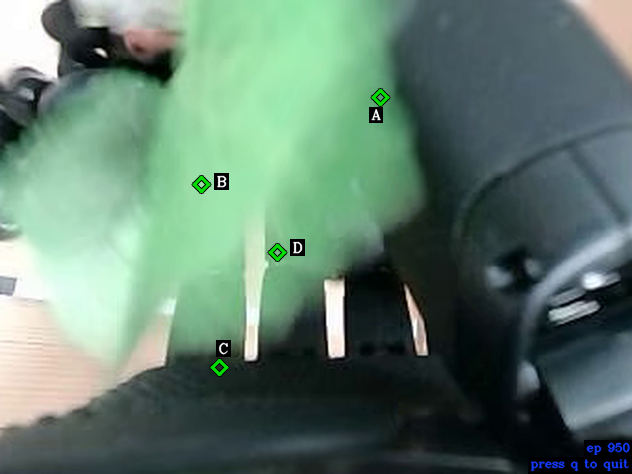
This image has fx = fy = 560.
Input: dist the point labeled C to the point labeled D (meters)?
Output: 0.02 meters.
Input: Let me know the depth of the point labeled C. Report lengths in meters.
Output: 0.08 meters.
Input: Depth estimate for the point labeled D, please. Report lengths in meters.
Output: 0.09 meters.
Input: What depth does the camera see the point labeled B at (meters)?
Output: 0.09 meters.
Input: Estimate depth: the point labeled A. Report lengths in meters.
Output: 0.07 meters.
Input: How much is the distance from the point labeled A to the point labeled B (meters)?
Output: 0.03 meters.
